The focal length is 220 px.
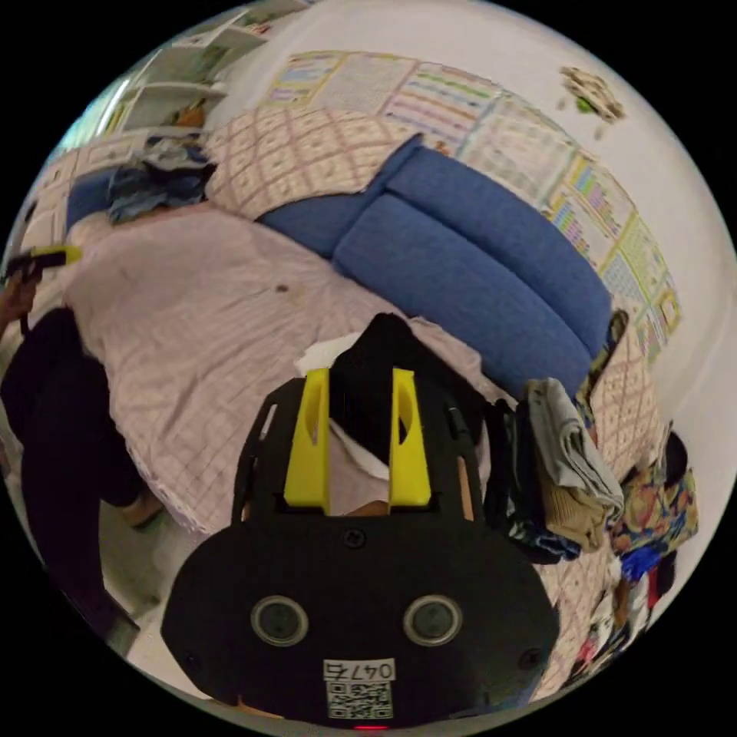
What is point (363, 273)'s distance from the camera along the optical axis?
74.1 cm

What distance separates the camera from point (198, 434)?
0.235m

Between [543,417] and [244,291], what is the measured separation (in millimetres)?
796

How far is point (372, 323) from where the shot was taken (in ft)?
2.016

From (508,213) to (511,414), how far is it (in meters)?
0.732

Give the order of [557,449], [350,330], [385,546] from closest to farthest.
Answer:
[385,546]
[557,449]
[350,330]

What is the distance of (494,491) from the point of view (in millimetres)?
365

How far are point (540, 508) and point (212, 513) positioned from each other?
54.6cm

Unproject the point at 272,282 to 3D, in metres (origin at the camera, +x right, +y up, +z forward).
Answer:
(-0.281, 0.260, 0.547)

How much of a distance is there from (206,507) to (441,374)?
0.566 meters

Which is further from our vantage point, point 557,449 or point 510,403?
point 510,403

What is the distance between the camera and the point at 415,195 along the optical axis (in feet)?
2.113

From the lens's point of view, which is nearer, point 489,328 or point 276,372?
point 276,372

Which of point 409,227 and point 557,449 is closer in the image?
point 557,449

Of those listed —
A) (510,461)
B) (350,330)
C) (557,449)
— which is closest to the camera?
(557,449)

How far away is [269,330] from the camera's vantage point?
432 mm

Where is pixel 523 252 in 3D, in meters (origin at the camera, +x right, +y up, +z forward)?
(0.567, 0.454, 0.609)

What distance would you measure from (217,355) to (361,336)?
0.319 m

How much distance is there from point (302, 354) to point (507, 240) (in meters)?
0.804

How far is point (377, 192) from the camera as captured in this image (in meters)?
0.698

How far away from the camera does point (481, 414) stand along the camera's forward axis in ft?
1.758

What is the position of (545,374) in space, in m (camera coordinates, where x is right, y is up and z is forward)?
(0.661, 0.002, 0.666)

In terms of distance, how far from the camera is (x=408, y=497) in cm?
6.1
